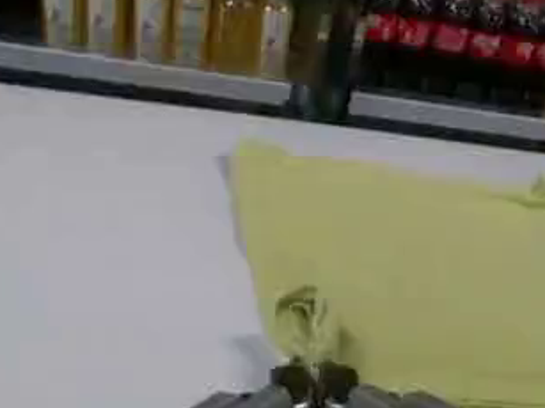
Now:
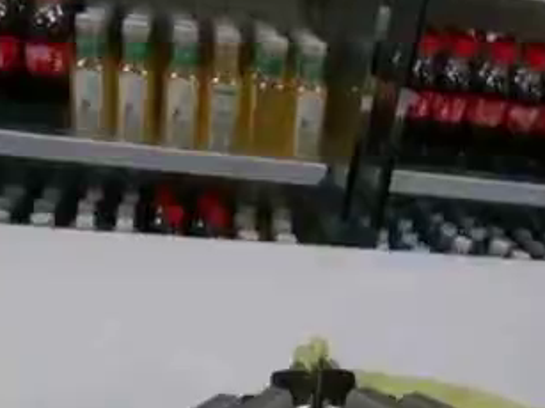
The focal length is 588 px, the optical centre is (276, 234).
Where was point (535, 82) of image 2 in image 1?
[498, 10]
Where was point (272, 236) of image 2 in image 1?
hidden
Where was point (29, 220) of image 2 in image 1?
hidden
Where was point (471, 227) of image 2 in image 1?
hidden
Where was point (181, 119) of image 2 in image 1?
[151, 34]
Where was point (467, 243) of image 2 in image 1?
hidden
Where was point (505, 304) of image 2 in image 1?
[412, 165]
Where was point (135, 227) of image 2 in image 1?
hidden
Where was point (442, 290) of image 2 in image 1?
[357, 152]
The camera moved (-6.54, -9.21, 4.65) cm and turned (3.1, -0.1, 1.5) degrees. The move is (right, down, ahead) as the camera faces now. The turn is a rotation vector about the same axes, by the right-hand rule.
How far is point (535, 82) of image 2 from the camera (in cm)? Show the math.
Same point in image 1: (498, 10)
Lens distortion: small
Corrected for the turn = (498, 10) rotated by (-3.1, 0.1, -1.5) degrees = (490, 40)
Parallax in x = 490 - 535 = -45 px
Pixels from centre = 490 - 276 = 214 px
Depth = (focal length × move right - pixels from centre × move ahead) / parallax = (588 × (-6.54) - 214 × 4.65) / (-45) = (-3845.52 - 995.1) / (-45) = -4840.62 / (-45) = 107.6 cm
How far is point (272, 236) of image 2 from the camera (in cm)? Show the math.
Same point in image 1: hidden, so can't triangulate
Estimated depth ≈ 112.7 cm
